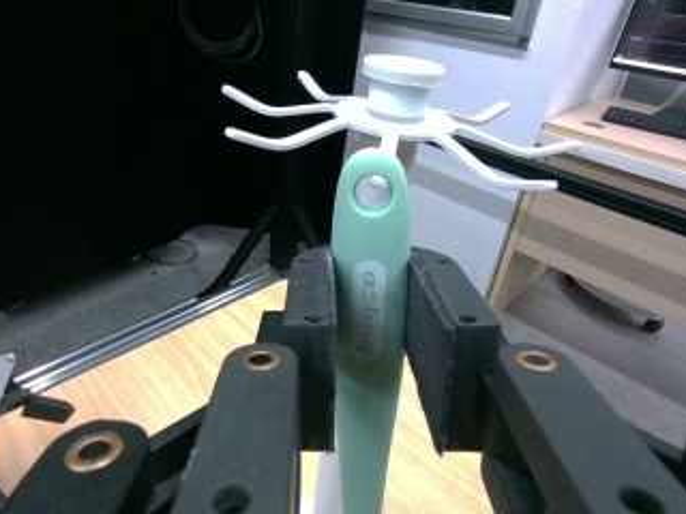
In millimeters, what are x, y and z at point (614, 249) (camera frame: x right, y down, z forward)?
(767, -21, 1334)

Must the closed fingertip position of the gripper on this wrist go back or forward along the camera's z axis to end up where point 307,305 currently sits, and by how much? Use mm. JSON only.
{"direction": "back", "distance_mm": 31}

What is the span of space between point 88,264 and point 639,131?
178.6cm

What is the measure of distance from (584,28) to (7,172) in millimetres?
1610

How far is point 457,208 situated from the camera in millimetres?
1594

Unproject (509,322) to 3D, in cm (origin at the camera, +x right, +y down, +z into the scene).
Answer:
(61.6, 24.3, 174.6)

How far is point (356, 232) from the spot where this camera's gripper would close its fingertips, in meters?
0.018

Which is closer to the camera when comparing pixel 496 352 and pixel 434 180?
pixel 496 352

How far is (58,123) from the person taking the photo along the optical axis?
131.6 cm

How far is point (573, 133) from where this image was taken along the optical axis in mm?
1271

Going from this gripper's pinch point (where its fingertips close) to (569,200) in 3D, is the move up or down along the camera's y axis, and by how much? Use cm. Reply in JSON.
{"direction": "up", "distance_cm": 17.2}

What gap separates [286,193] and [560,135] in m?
0.887

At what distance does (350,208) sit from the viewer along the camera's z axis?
99 mm

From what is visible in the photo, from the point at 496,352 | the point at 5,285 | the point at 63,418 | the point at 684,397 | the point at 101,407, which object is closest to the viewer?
the point at 496,352

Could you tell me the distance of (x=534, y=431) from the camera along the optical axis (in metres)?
0.058

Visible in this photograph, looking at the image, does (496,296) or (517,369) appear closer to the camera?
(517,369)

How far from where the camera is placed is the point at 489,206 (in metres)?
1.513

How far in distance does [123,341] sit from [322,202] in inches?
35.68

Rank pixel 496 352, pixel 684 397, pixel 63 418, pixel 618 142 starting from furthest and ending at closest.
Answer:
1. pixel 684 397
2. pixel 618 142
3. pixel 63 418
4. pixel 496 352

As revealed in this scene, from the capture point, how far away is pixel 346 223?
0.329 feet

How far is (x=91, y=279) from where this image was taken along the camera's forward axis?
174.8 cm

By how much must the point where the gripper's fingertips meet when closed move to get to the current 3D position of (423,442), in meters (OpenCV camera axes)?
(0.088, 0.209, 0.430)

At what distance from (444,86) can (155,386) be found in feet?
4.122

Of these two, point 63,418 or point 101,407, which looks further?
point 101,407

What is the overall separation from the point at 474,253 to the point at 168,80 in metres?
1.187

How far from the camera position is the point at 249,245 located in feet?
5.584

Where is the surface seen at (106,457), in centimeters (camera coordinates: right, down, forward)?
(-2.8, 2.4, 5.4)
